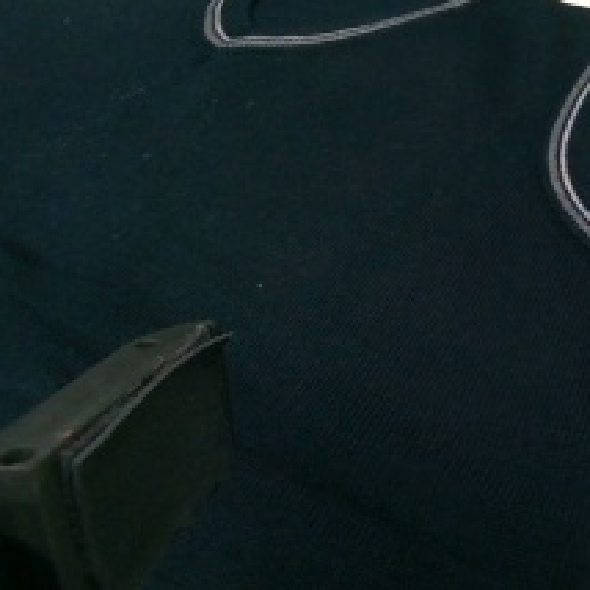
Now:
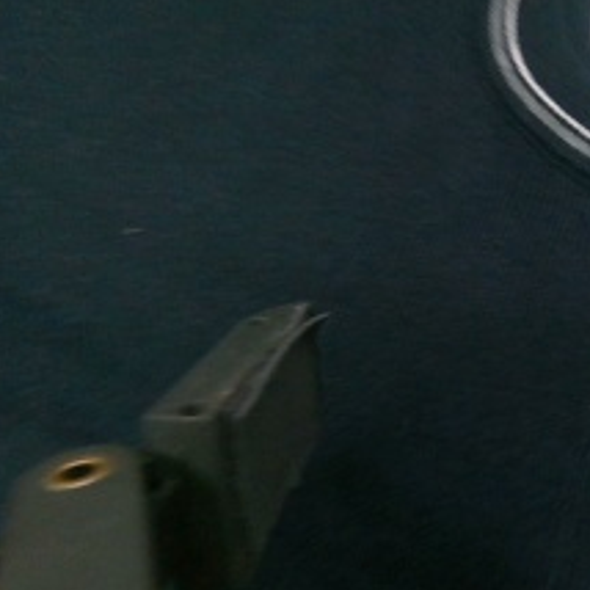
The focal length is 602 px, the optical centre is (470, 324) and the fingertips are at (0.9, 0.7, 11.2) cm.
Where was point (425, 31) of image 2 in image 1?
[496, 158]
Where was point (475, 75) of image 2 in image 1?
[537, 197]
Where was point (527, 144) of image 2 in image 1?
[577, 252]
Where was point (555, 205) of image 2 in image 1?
out of view
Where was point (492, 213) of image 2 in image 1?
[547, 301]
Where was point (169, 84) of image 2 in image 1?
[287, 176]
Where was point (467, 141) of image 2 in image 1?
[528, 246]
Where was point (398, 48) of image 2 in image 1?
[474, 168]
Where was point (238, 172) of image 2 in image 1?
[342, 250]
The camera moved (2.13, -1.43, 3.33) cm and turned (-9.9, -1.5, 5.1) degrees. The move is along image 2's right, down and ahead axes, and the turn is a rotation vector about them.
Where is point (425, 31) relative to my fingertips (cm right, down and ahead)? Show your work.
Same point in image 1: (496, 158)
Lens distortion: small
With the camera's turn undone = (496, 158) rotated by (9.9, 1.5, -5.1) degrees = (493, 37)
Shift in x = 493 - 425 = 68 px
Pixels from centre = 493 - 470 = 23 px
Depth = (focal length * move right - pixels from centre * move ahead) / shift = (602 * 2.13 - 23 * 3.33) / 68 = (1282.26 - 76.59) / 68 = 1205.67 / 68 = 17.7 cm
Right of the camera = (x - centre x) * depth / focal length = (425 - 470) * 17.7 / 602 = -1.3 cm
Down from the camera = (y - centre y) * depth / focal length = (31 - 324) * 17.7 / 602 = -8.6 cm
Offset = (right, down, depth) - fingertips = (-1.3, -8.6, 17.7) - (0.9, 0.7, 11.2) = (-2.2, -9.3, 6.5) cm
Between the fingers? no
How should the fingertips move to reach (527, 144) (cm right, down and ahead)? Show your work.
Same point in image 1: (577, 252)
Lens distortion: small
With the camera's turn undone = (577, 252) rotated by (9.9, 1.5, -5.1) degrees = (586, 132)
Shift in x = 586 - 527 = 59 px
Pixels from centre = 586 - 470 = 116 px
Depth = (focal length * move right - pixels from centre * move ahead) / shift = (602 * 2.13 - 116 * 3.33) / 59 = (1282.26 - 386.28) / 59 = 895.98 / 59 = 15.2 cm
Right of the camera = (x - centre x) * depth / focal length = (527 - 470) * 15.2 / 602 = 1.4 cm
Down from the camera = (y - centre y) * depth / focal length = (144 - 324) * 15.2 / 602 = -4.5 cm
Offset = (right, down, depth) - fingertips = (1.4, -4.5, 15.2) - (0.9, 0.7, 11.2) = (0.5, -5.2, 4.0) cm
Between the fingers? no
